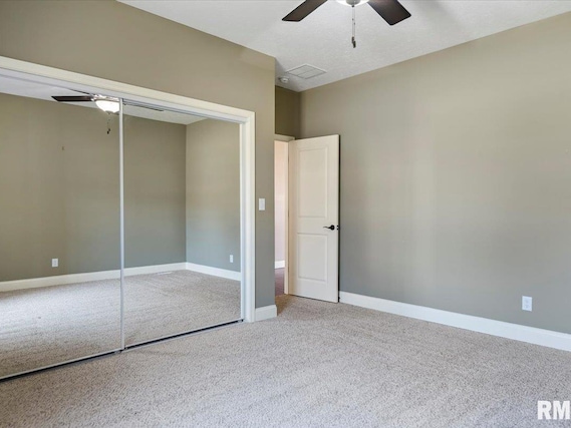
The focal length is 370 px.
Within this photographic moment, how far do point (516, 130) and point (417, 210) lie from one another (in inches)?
48.6

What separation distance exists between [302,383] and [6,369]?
216 centimetres

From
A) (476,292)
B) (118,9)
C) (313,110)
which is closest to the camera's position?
(118,9)

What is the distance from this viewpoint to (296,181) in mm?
5150

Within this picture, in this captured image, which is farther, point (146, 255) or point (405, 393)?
point (146, 255)

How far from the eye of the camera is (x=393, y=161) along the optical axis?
14.1 ft

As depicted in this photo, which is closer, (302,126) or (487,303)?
(487,303)

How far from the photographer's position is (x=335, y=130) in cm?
489

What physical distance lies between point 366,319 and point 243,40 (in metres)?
3.22

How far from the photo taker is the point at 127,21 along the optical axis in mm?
3086

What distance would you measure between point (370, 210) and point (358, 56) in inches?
70.7

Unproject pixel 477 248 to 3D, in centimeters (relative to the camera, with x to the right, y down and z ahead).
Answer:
(193, 34, 363)

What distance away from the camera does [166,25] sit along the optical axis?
3.32m

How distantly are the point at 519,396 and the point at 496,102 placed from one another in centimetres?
260

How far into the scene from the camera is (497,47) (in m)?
3.48

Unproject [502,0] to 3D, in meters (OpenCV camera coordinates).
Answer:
(1.74, -1.72, 2.89)

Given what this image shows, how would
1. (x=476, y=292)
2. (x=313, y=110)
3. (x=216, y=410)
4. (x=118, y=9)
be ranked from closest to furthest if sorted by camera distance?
(x=216, y=410), (x=118, y=9), (x=476, y=292), (x=313, y=110)

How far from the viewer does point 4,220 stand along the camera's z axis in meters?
3.15

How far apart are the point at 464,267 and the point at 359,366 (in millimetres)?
1686

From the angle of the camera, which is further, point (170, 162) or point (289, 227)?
point (289, 227)

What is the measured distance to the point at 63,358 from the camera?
298 centimetres

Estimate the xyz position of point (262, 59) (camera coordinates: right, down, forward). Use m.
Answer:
(-0.25, -1.69, 4.03)

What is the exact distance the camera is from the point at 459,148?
375cm
